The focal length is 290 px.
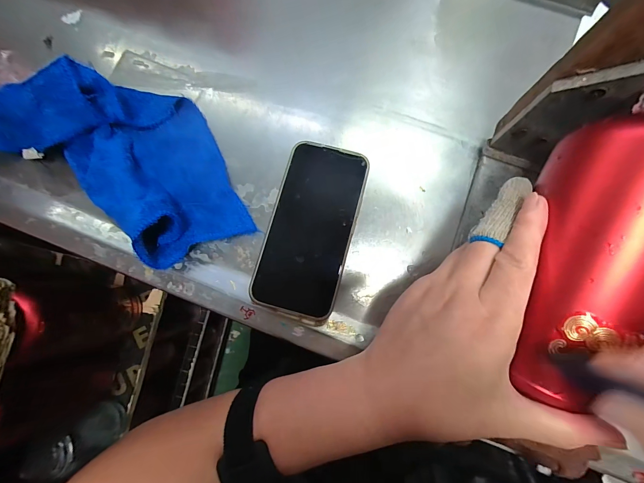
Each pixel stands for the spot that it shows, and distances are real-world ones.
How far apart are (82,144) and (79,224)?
7.9 centimetres

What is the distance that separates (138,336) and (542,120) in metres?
0.53

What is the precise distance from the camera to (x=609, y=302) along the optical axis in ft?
0.51

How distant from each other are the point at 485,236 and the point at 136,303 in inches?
17.51

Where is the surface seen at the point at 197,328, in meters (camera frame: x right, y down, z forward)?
(-0.269, 0.188, 0.624)

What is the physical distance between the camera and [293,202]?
0.27 metres

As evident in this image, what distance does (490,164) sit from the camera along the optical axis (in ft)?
0.88

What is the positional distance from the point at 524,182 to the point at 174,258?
0.29 m

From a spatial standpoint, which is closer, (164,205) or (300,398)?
(300,398)

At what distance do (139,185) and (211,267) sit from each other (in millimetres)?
100

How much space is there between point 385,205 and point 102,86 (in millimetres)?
292

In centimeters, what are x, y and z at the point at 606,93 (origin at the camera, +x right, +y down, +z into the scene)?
(17.8, -9.2, 18.1)

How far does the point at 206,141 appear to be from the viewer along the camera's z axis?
11.42 inches

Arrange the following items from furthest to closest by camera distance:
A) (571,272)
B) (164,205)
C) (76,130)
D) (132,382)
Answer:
(132,382)
(76,130)
(164,205)
(571,272)

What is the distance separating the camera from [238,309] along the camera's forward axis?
10.10 inches

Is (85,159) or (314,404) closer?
(314,404)

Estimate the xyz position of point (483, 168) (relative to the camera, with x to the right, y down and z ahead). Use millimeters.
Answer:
(149, -68, 267)

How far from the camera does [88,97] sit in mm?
265

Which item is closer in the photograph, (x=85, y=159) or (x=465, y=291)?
(x=465, y=291)

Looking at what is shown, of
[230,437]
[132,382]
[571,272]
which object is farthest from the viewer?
[132,382]

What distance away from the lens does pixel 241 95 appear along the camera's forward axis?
0.30 m

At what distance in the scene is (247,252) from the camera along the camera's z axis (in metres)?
0.27

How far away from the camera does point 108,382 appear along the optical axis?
0.43m
